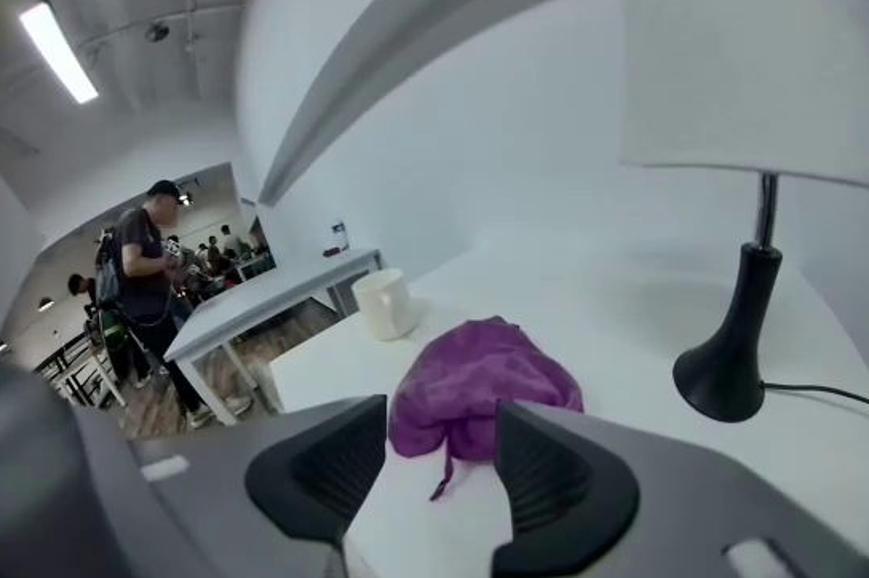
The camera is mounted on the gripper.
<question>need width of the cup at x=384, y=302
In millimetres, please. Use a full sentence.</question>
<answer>The true width of the cup at x=384, y=302 is 74 mm.</answer>
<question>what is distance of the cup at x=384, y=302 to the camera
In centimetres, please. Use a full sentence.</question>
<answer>The camera is separated from the cup at x=384, y=302 by 32.3 cm.</answer>
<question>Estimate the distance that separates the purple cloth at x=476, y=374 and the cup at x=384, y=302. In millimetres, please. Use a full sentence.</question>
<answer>Measured in 3D, the distance from the purple cloth at x=476, y=374 to the cup at x=384, y=302 is 165 mm.</answer>
